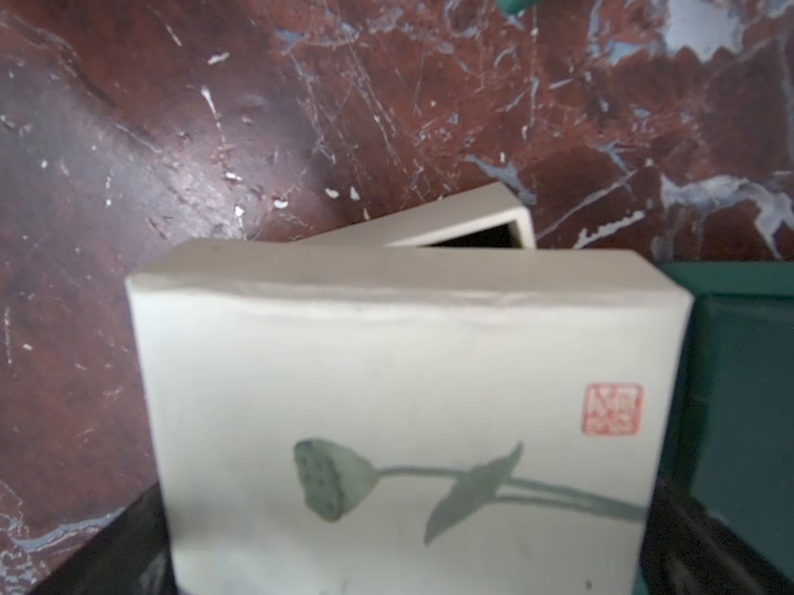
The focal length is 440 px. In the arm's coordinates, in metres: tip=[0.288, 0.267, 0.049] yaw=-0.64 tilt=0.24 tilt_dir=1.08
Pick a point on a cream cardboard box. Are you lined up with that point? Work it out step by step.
Cream cardboard box: pixel (406, 410)
Spot straight below the gripper: (414, 489)
Error right in the image: about -0.001 m
Error up in the image: about 0.029 m
Image right, in the arm's axes = (cos(yaw), sin(yaw)) = (cos(-0.64), sin(-0.64)) = (0.802, -0.597)
Image up, in the arm's axes = (-sin(yaw), cos(yaw)) = (0.597, 0.802)
Move = error right * image right + error up * image up = -0.001 * (0.802, -0.597) + 0.029 * (0.597, 0.802) = (0.017, 0.024) m
Target = tip + move = (0.288, 0.267) + (0.017, 0.024) = (0.305, 0.291) m
Length of the move = sqrt(0.017^2 + 0.024^2) = 0.029 m
Lined up (within 0.02 m)? 0.029 >= 0.02, so no
